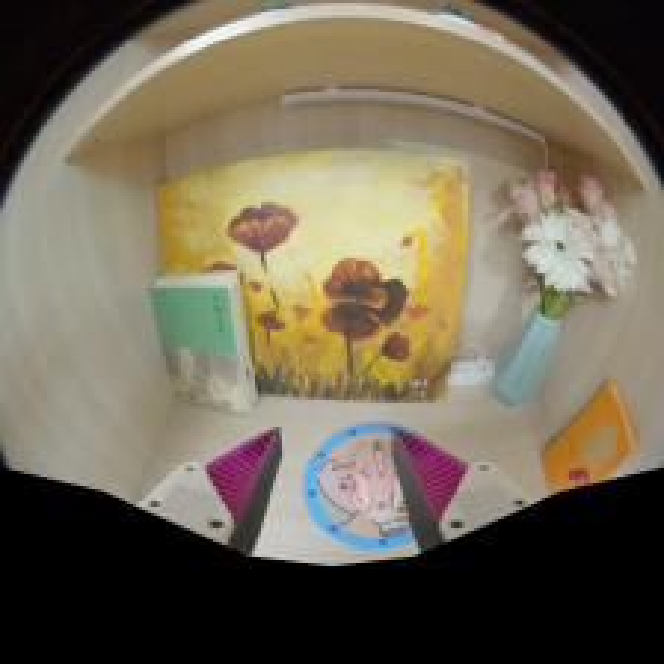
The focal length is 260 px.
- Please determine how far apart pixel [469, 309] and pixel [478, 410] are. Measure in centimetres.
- 19.2 centimetres.
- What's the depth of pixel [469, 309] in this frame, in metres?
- 0.446 metres.
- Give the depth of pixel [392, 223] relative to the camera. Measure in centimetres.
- 31.5 centimetres.
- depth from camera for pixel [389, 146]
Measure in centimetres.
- 30.0 centimetres.
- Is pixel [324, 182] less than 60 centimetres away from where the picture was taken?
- Yep.
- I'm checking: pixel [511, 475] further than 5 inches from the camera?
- Yep.
